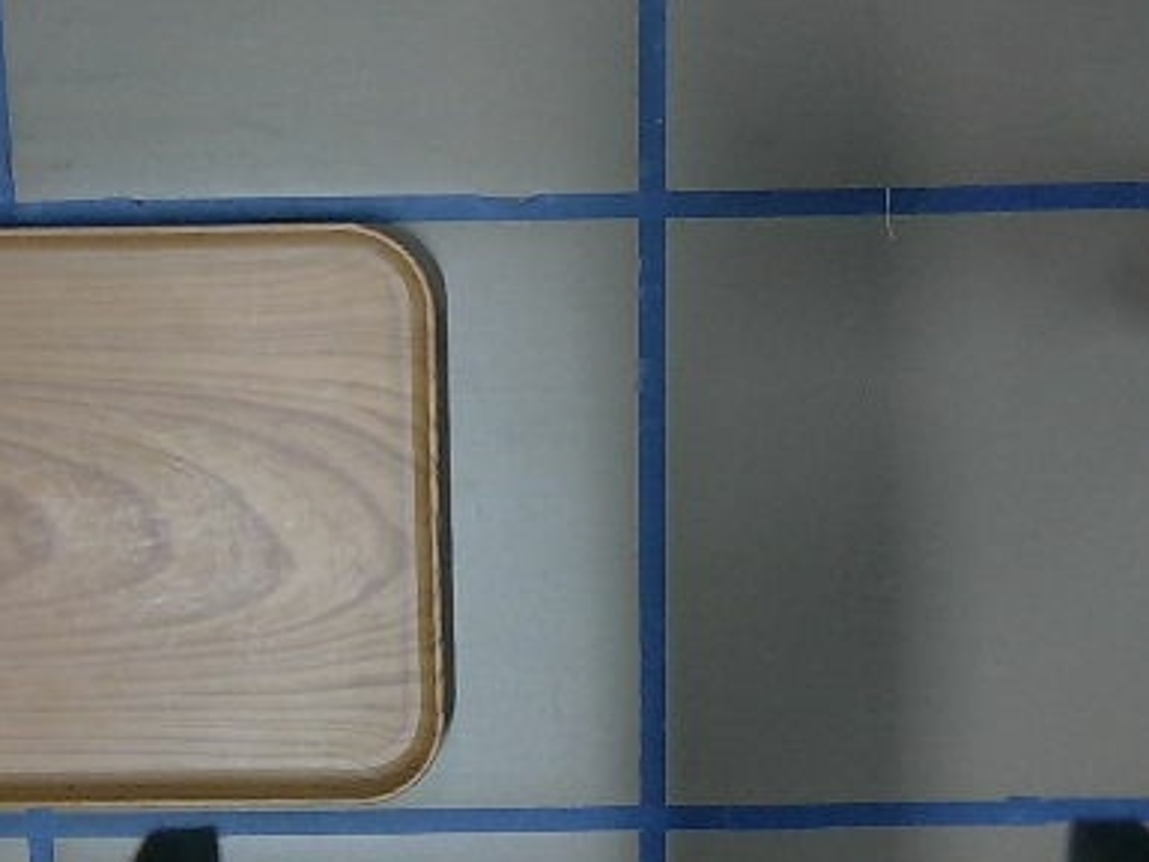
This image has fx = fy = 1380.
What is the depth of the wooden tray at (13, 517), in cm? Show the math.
True span ≈ 22.2 cm
Edge pixels: (23, 234), (31, 800)
Apparent span = √((31 − 23)² + (800 − 234)²) = 566 px
Distance = focal length × true span ÷ apparent span = 1380 × 22.2 ÷ 566 = 54.1 cm
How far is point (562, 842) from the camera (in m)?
0.545
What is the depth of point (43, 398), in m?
0.523
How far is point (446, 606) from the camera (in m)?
0.532
